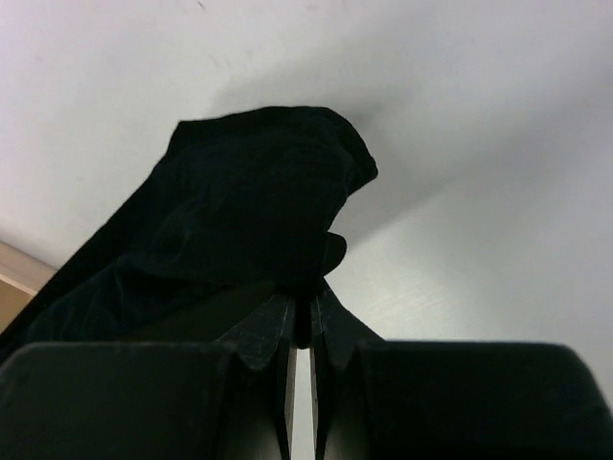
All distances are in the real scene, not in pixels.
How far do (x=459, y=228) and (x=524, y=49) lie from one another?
147mm

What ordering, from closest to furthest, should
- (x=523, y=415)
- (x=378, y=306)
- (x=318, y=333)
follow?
(x=523, y=415), (x=318, y=333), (x=378, y=306)

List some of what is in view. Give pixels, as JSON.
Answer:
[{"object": "underwear", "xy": [240, 220]}]

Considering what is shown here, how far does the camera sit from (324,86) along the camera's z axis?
33.0cm

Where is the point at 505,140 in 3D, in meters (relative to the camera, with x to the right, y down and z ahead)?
(0.161, -0.071, 0.301)

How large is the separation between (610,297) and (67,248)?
54.3cm

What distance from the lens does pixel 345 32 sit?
0.317m

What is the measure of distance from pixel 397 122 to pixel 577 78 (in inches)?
5.30

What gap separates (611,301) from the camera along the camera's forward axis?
0.301 m

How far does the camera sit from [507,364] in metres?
0.032

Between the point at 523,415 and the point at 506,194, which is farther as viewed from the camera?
the point at 506,194

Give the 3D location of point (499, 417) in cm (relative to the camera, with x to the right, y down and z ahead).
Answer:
(1.5, 1.5, 3.0)

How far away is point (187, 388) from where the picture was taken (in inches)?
1.26

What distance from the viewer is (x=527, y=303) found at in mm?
318

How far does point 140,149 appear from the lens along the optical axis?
38.8cm

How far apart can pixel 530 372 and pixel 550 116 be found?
32.5 cm

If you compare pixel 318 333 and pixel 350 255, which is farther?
pixel 350 255

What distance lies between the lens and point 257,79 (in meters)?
0.344
